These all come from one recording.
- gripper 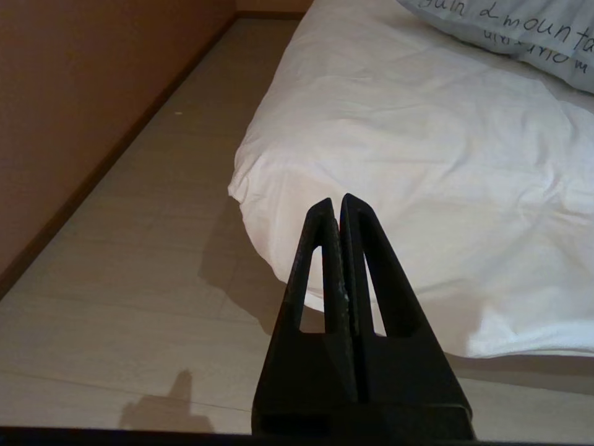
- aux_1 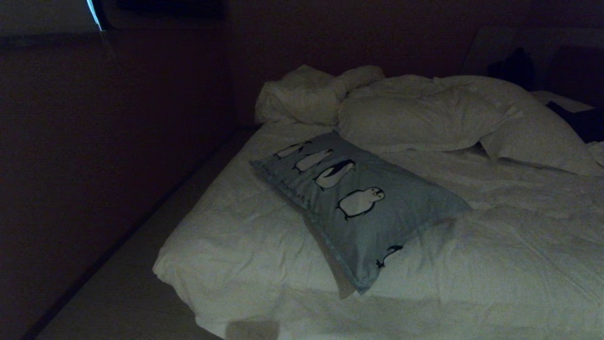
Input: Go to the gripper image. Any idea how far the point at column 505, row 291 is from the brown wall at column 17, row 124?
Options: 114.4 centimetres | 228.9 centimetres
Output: 114.4 centimetres
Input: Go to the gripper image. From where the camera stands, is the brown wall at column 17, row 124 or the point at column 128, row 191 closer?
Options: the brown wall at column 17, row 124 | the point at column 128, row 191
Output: the brown wall at column 17, row 124
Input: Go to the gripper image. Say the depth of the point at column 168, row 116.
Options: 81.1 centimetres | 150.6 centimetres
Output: 150.6 centimetres
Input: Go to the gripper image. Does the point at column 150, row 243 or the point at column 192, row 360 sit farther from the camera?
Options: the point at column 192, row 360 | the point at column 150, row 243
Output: the point at column 150, row 243
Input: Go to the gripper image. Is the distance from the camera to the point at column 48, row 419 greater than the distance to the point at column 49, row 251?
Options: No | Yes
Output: No
